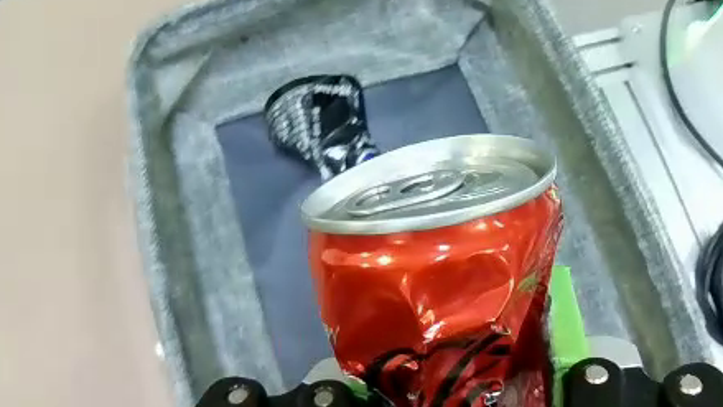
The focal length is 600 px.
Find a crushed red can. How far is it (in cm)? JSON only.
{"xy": [437, 236], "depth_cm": 11.1}
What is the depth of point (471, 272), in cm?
10.9
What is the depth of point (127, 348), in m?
0.30
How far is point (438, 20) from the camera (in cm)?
35.7
